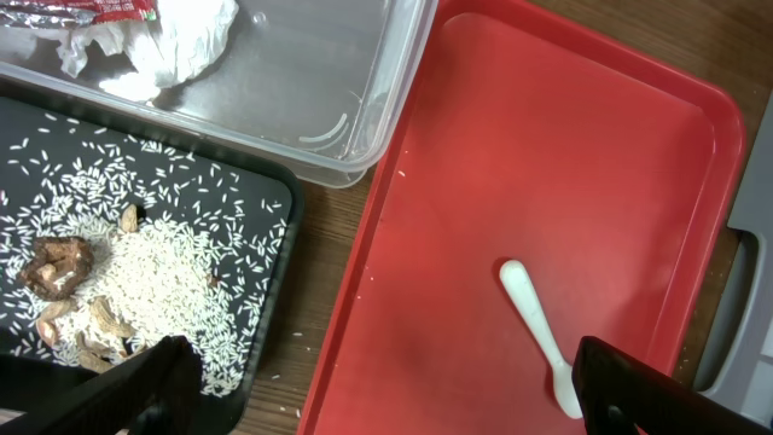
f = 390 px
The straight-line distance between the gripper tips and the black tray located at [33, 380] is 29.2 cm.
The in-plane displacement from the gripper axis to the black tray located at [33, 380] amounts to 23.3 cm to the left and 13.6 cm down.
